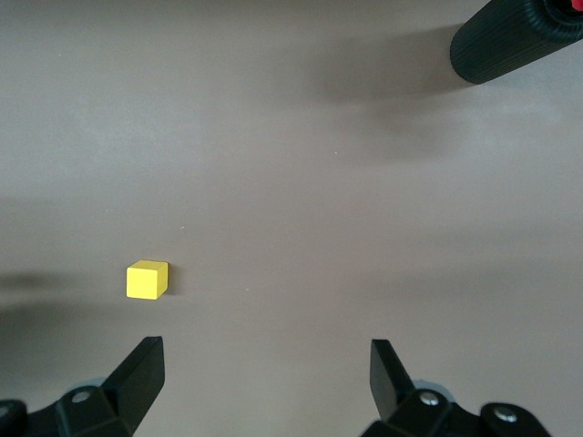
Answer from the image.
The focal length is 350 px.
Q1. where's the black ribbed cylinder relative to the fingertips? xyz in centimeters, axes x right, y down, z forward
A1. (25.3, -26.7, 22.5)

